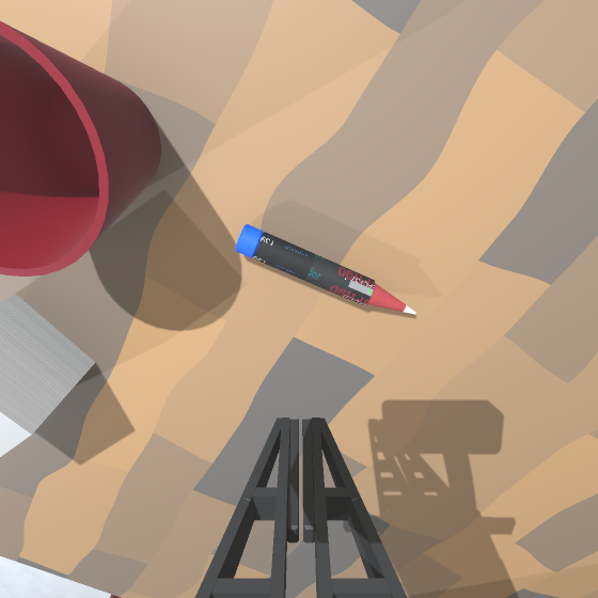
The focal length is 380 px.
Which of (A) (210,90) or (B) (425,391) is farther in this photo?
(B) (425,391)

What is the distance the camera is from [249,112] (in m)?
0.180

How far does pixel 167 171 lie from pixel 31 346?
0.430 feet

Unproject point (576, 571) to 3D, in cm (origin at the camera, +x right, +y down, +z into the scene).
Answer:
(23.9, 23.6, 32.8)

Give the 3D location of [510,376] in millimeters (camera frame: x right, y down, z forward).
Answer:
(134, 49, 240)

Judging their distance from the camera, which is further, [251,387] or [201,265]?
[251,387]

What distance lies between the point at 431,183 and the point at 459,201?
18mm

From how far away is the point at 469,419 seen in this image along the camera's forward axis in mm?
257

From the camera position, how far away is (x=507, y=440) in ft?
0.867

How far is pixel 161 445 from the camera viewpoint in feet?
0.933

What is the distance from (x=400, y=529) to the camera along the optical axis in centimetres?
31.4

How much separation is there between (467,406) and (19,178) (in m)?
0.280

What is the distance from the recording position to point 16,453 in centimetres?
29.7

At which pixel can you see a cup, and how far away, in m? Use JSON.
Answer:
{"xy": [63, 155], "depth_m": 0.189}

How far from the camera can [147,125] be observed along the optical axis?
0.557ft

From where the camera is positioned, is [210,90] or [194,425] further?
[194,425]

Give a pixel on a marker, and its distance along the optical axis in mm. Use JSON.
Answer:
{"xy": [315, 269], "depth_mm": 198}

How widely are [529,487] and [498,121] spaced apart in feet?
0.855

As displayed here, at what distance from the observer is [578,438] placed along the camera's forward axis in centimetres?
26.0
